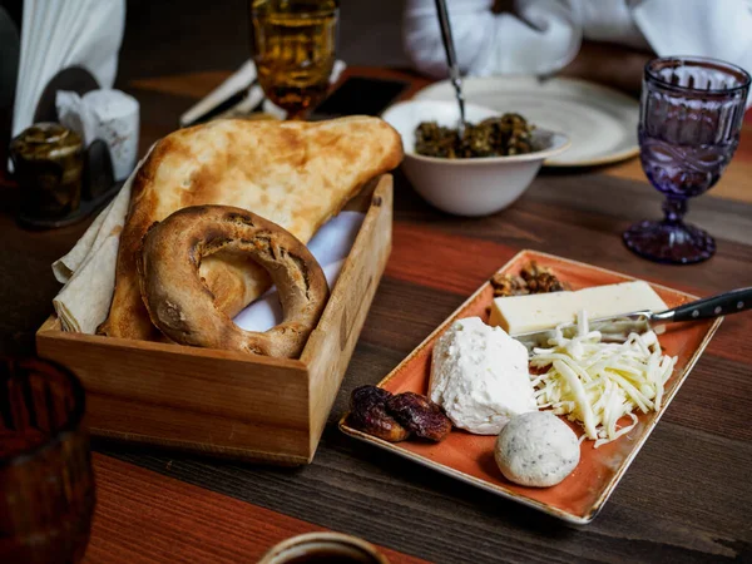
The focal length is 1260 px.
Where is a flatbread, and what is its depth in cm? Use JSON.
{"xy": [252, 184], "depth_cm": 99.5}
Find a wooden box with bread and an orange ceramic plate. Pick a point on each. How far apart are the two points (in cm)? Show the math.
Wooden box with bread: at (212, 280), depth ≈ 91.3 cm
Orange ceramic plate: at (592, 461), depth ≈ 84.7 cm
Difference in the image plane ≈ 29.2 cm
Depth difference = 91.3 - 84.7 = 6.6 cm
Straight-line distance = sqrt(difference in the image plane^2 + depth difference^2) = sqrt(29.2^2 + 6.6^2) = 29.9 cm
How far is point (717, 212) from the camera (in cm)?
122.8
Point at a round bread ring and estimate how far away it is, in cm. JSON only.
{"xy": [196, 301], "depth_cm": 83.7}
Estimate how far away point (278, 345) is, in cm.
85.3
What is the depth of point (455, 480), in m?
0.843
